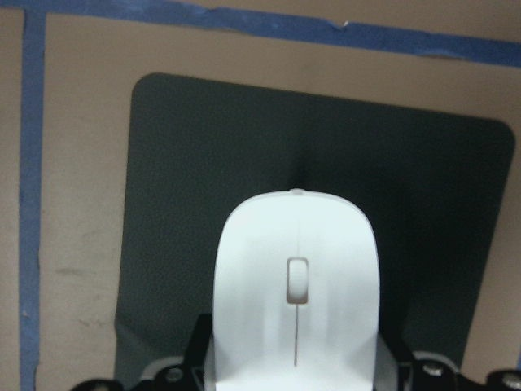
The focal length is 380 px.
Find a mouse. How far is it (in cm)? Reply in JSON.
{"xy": [297, 278], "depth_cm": 13.8}
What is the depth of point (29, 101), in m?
0.165
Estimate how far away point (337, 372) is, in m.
0.141
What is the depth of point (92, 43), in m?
0.161
